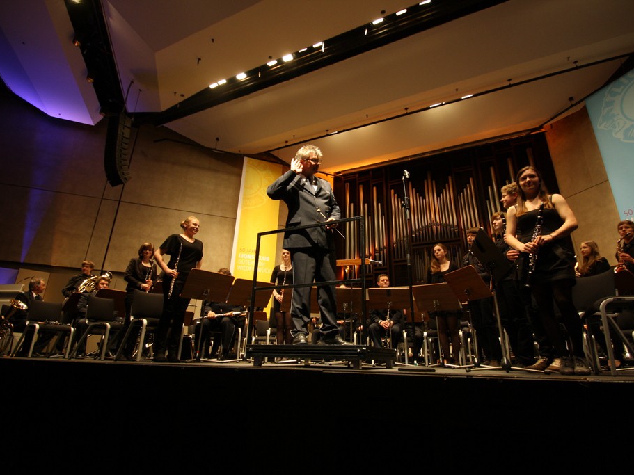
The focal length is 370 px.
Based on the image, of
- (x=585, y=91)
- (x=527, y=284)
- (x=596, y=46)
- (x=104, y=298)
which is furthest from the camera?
(x=585, y=91)

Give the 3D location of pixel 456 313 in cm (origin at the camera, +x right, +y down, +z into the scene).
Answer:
(153, 83, 399)

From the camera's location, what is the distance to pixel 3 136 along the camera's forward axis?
22.9 ft

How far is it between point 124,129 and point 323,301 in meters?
5.40

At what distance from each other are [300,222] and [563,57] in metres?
5.24

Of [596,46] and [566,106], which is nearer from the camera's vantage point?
[596,46]

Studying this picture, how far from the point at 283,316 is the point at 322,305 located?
2.61 meters

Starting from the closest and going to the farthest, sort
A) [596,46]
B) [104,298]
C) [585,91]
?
[104,298] → [596,46] → [585,91]

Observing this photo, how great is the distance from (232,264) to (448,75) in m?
5.12

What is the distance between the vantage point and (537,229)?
7.56ft

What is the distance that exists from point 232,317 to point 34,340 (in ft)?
7.32

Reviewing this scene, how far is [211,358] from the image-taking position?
4.86 metres

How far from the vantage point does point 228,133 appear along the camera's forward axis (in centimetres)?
752

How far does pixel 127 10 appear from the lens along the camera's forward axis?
4.91 meters

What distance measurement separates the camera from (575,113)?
642cm

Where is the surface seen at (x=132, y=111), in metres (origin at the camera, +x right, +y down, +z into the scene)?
(-3.58, -2.45, 7.23)

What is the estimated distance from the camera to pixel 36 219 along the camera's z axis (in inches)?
266

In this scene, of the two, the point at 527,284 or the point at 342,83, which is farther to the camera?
the point at 342,83

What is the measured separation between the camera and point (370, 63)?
18.5 feet

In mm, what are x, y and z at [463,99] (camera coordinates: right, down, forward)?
(2505, -2369, 6260)

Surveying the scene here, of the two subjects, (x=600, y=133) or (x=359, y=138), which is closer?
(x=600, y=133)

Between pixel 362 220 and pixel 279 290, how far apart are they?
2.99 meters

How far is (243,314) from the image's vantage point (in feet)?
15.0
